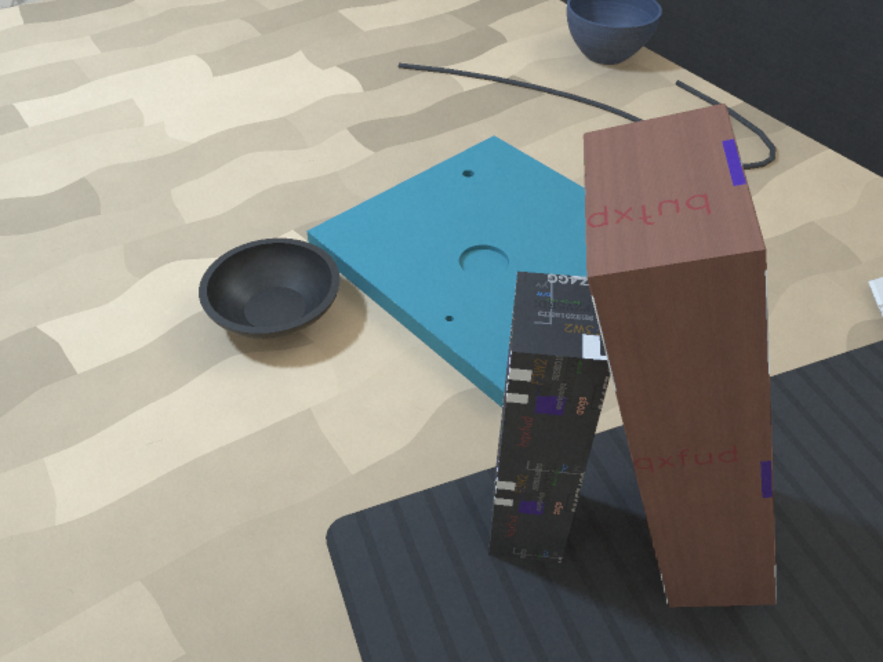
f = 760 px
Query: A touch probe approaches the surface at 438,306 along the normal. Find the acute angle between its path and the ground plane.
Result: 90°
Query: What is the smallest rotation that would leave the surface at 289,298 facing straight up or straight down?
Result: 0°
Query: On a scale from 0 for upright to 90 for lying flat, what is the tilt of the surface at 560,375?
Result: 0°
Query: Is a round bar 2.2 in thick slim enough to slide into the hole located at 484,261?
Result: no
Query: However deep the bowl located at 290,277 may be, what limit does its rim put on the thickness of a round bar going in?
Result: 2.9 in
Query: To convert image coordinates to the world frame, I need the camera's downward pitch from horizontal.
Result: 46°
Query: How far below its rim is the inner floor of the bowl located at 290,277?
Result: 0.8 in
